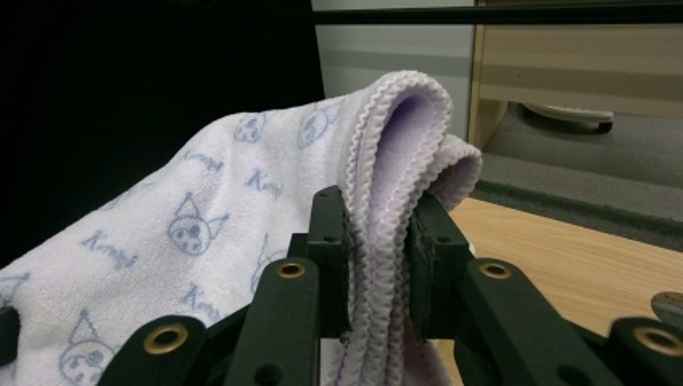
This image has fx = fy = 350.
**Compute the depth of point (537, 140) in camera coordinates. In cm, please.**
159.2

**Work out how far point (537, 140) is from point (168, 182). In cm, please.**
174.9

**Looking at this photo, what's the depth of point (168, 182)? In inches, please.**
6.3

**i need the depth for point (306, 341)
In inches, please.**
2.1

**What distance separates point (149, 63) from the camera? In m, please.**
0.951

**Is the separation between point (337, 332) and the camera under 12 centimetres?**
Yes

